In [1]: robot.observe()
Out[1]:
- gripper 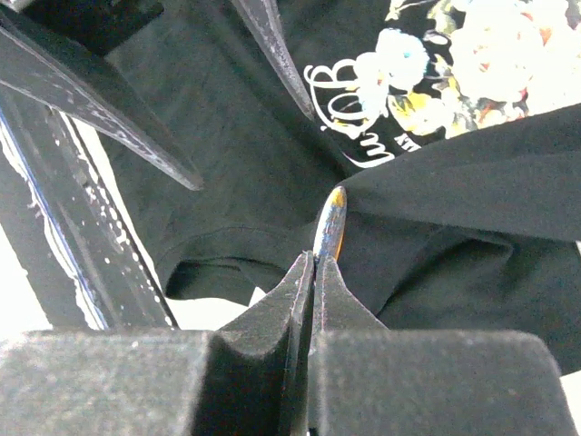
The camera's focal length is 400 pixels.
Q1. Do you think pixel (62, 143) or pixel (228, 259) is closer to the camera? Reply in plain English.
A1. Closer: pixel (228, 259)

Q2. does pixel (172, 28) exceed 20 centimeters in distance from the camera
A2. Yes.

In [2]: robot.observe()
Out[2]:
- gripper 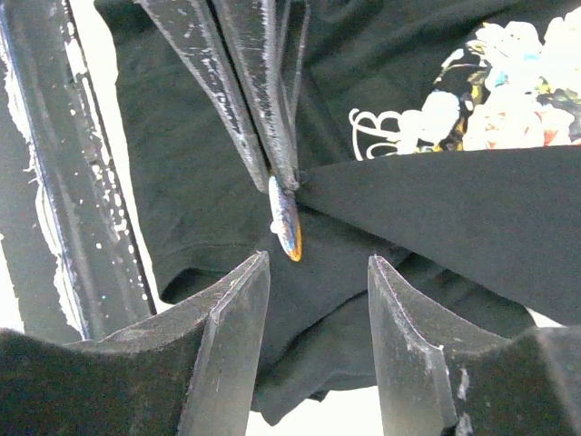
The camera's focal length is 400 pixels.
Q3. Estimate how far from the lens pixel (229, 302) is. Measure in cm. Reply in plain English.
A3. It's about 9.7 centimeters away.

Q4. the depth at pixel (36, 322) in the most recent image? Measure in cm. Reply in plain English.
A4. That's 35.4 centimeters.

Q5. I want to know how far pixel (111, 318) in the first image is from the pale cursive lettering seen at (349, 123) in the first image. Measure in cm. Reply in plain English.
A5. Looks like 26.6 centimeters.

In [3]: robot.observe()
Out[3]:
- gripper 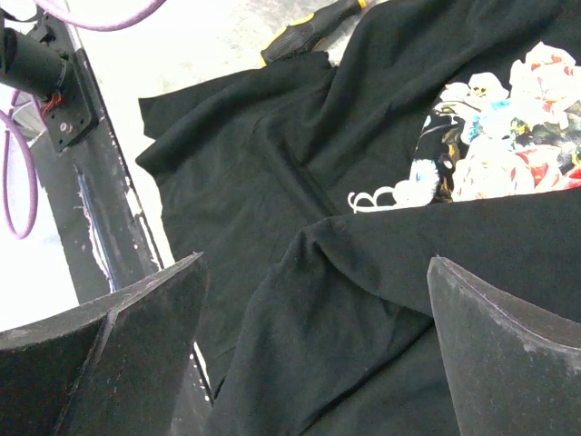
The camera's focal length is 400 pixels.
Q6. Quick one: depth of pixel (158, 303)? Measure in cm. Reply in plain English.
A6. 11.2 centimeters.

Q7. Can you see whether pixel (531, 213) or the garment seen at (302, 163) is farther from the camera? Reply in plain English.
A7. My answer is the garment seen at (302, 163).

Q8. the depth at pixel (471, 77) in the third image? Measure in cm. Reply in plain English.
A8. It's about 27.9 centimeters away.

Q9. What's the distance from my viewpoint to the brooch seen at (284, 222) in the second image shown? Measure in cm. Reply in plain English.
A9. 15.0 centimeters from the camera.

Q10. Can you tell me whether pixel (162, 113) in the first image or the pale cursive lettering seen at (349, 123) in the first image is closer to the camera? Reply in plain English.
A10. The pale cursive lettering seen at (349, 123) in the first image is nearer the lens.

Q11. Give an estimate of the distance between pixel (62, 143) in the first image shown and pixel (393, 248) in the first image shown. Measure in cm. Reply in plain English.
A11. It comes to 31.7 centimeters.

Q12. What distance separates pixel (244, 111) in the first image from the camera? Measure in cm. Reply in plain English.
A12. Estimated at 30.7 centimeters.

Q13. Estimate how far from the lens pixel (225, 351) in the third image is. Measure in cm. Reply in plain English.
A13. 34.9 centimeters from the camera.

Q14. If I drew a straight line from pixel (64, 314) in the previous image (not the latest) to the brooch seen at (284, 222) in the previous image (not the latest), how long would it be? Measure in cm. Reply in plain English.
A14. I get 28.3 centimeters.

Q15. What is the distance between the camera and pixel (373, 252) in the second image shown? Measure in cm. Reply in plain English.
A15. 26.1 centimeters, roughly.

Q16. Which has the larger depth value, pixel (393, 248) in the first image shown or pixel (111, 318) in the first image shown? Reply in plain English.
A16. Pixel (111, 318) in the first image shown is the more distant one.

